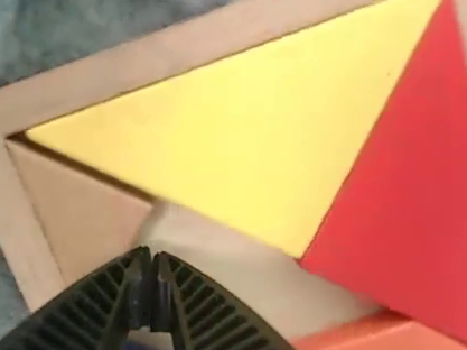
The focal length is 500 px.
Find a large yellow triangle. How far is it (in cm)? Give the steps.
Pixel: (250, 139)
Edges: (235, 55), (305, 247)
Apparent size = sqrt((305 - 235)**2 + (247 - 55)**2) = 204 px
Physical size ~ 4.8 cm
Distance from the camera = focal length * physical size / apparent size = 500 * 4.8 / 204 = 11.8 cm
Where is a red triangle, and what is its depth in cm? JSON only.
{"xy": [407, 237], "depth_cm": 12.0}
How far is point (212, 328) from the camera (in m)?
0.098
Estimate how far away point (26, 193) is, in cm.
11.3
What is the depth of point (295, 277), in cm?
12.7
